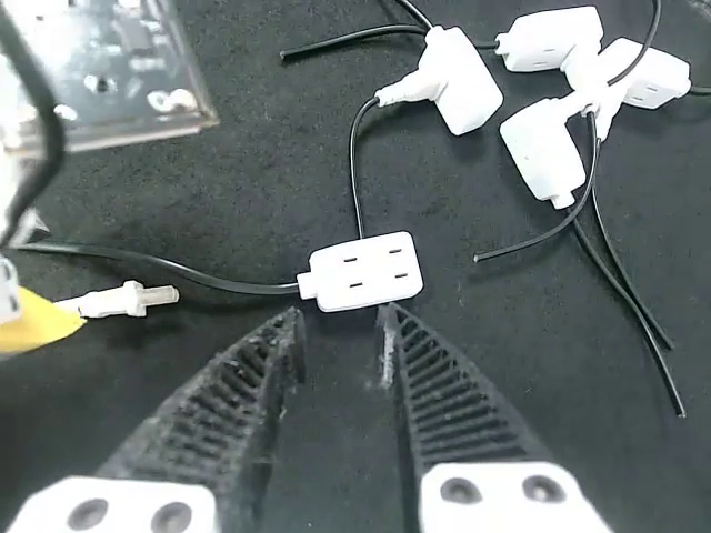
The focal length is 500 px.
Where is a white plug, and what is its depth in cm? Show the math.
Pixel: (373, 271)
Edge pixels: (299, 286), (418, 262)
Span in pixels = √((418 - 299)² + (286 - 262)²) = 121 px
True span ≈ 5.7 cm
Distance = focal length · true span / span in pixels = 500 · 5.7 / 121 = 23.6 cm
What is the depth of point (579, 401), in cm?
26.4
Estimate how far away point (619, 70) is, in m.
0.289
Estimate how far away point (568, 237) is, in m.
0.286
